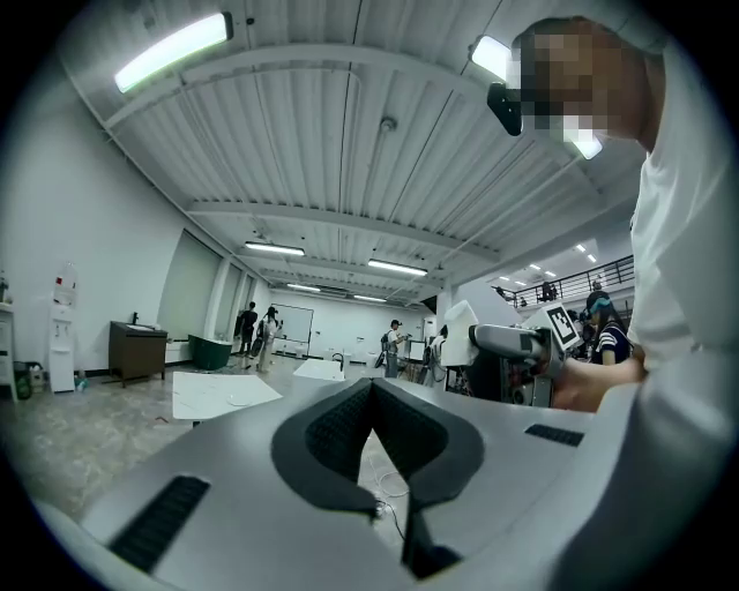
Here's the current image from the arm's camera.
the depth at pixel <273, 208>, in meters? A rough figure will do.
2.3

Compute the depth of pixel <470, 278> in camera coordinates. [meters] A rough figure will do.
3.6

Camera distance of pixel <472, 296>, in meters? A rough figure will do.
4.5

